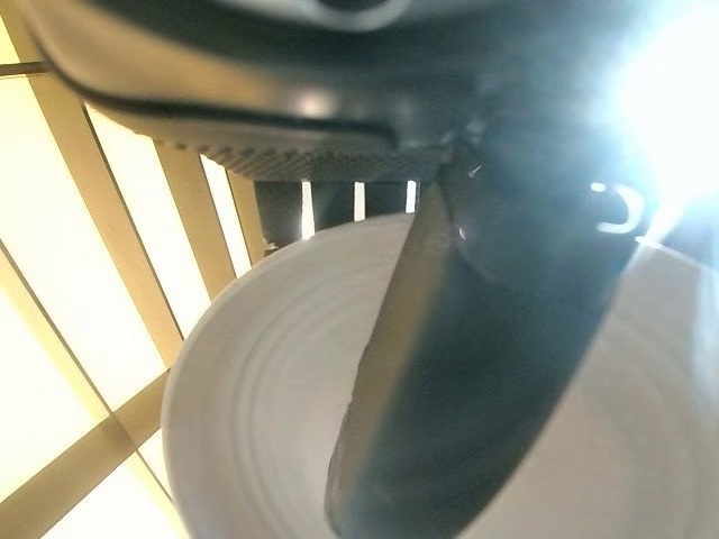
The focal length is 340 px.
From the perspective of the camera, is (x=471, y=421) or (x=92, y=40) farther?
(x=471, y=421)

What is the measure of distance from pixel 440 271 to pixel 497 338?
0.018 meters

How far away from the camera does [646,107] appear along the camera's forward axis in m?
0.078

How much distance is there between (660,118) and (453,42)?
3.21 inches

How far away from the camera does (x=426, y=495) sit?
0.265ft

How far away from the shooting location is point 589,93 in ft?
0.167

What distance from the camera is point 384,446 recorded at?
0.074 metres

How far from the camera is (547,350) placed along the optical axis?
2.71 inches

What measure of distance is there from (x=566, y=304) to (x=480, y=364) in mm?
20

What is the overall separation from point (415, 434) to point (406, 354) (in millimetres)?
19

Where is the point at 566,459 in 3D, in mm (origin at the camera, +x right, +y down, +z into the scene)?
(59, 53, 107)

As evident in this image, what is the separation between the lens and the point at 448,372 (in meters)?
0.068

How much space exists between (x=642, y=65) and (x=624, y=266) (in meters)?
0.034

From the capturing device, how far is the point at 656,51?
0.062 meters

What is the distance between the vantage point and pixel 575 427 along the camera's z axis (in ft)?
0.345

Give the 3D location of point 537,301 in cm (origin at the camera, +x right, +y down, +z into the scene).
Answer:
(3.0, 0.3, 6.4)

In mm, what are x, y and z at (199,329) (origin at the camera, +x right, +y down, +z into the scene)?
(-50, 12, 99)

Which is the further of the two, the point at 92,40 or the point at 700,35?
the point at 700,35

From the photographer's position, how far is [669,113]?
0.312ft

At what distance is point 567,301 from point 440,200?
0.102ft

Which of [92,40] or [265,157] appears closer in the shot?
[92,40]
